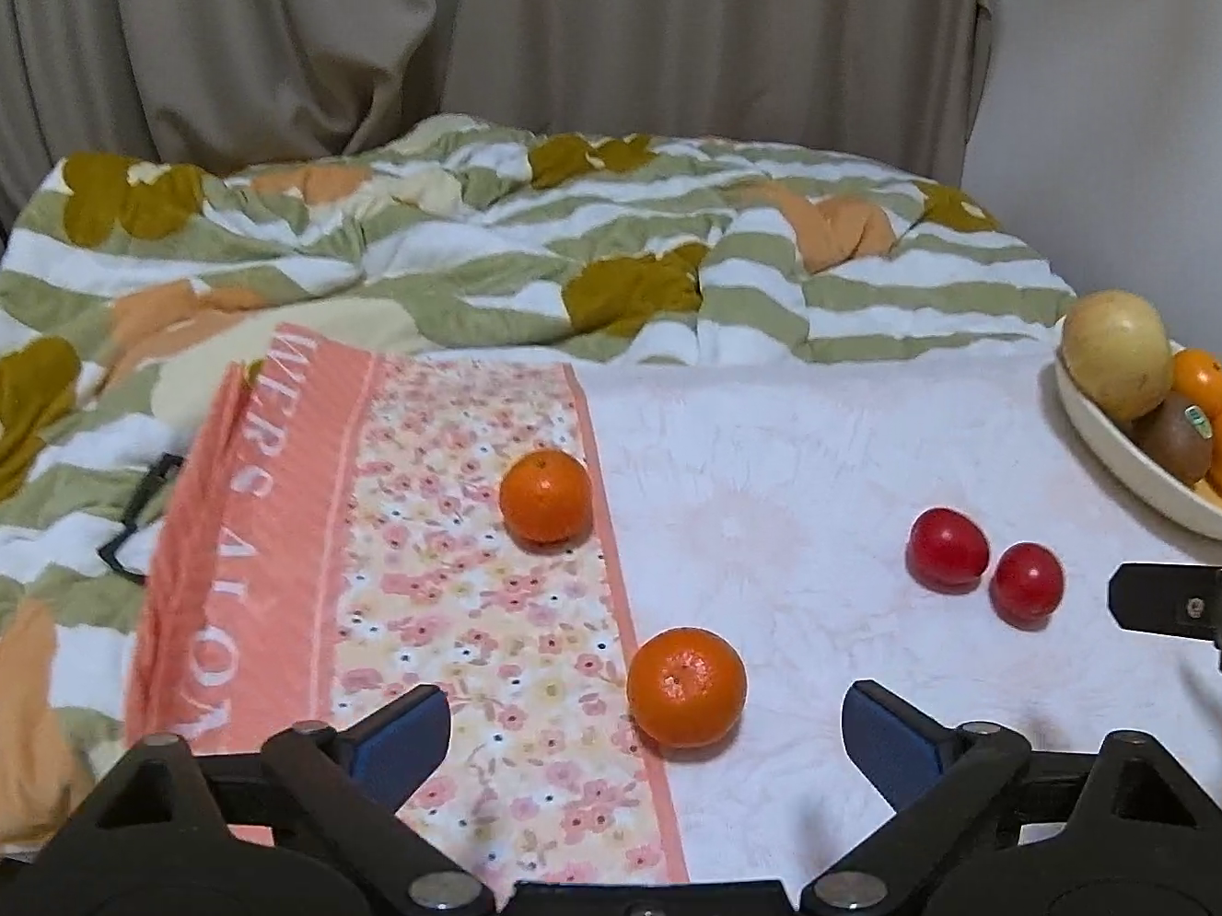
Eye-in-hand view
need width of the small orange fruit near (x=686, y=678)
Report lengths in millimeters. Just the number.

36

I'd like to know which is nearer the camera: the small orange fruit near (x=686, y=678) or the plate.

small orange fruit

